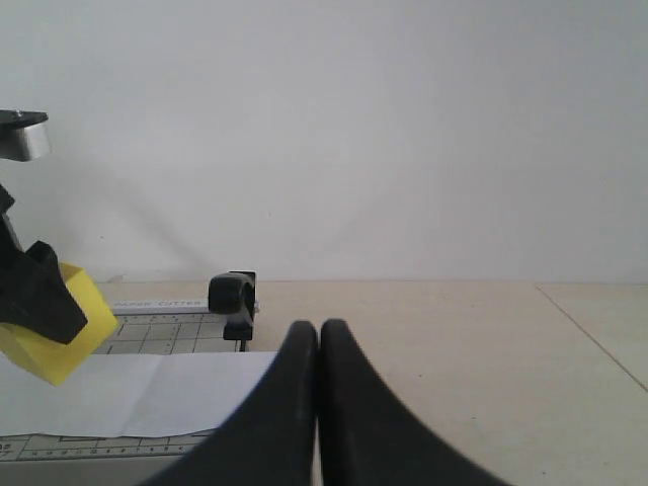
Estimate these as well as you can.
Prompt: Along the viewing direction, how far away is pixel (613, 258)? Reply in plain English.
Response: Looks like 71.8 centimeters.

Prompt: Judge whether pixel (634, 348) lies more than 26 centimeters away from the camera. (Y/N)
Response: Y

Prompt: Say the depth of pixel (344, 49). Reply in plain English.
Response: Depth: 59.6 centimeters.

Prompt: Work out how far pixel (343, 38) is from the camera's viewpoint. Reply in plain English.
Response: I'd say 59.1 centimeters.

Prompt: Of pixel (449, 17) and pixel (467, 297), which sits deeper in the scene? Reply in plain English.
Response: Pixel (467, 297) lies farther out.

